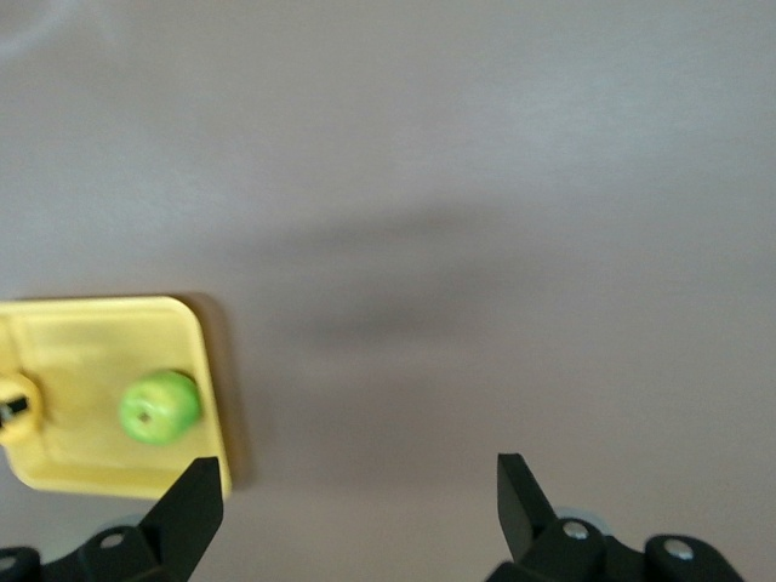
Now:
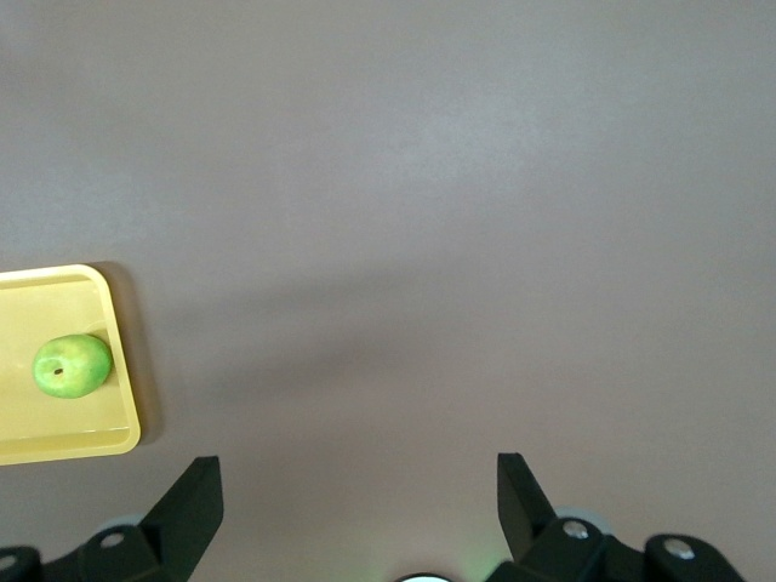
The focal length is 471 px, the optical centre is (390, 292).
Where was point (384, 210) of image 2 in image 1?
[538, 254]
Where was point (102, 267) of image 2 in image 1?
[192, 298]
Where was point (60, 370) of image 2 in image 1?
[146, 417]
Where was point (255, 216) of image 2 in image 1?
[368, 251]
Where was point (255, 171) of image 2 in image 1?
[371, 196]
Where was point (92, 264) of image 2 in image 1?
[182, 296]
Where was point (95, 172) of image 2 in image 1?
[187, 190]
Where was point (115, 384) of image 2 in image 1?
[202, 428]
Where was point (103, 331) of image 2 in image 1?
[191, 369]
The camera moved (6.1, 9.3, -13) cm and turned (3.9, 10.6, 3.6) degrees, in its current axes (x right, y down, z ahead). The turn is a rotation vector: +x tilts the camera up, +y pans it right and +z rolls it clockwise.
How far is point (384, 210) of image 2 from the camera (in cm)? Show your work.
Match in image 1: (538, 254)
Lens distortion: small
Without the rotation = (538, 254) rotated by (-3.9, -10.6, -3.6) degrees = (445, 281)
Parallax in y = 281 − 210 = 71 px
Pixels from centre = 281 − 292 = -11 px
Depth = (focal length × move down − pixels from centre × move ahead) / parallax = (471 × 9.3 − (-11) × (-13)) / 71 = (4380.3 − 143) / 71 = 4237.3 / 71 = 59.7 cm
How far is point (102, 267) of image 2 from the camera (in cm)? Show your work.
Match in image 1: (192, 298)
Lens distortion: small
Without the rotation = (192, 298) rotated by (-3.9, -10.6, -3.6) degrees = (80, 349)
Parallax in y = 349 − 267 = 82 px
Pixels from centre = 349 − 292 = 57 px
Depth = (focal length × move down − pixels from centre × move ahead) / parallax = (471 × 9.3 − 57 × (-13)) / 82 = (4380.3 − (-741)) / 82 = 5121.3 / 82 = 62.5 cm
